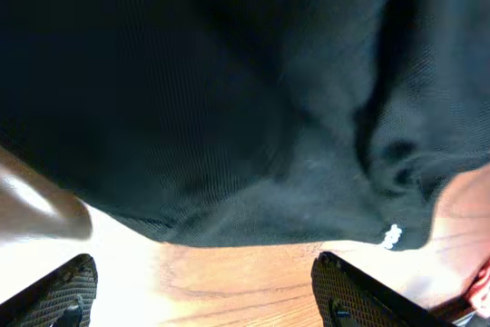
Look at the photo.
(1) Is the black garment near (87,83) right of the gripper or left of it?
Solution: left
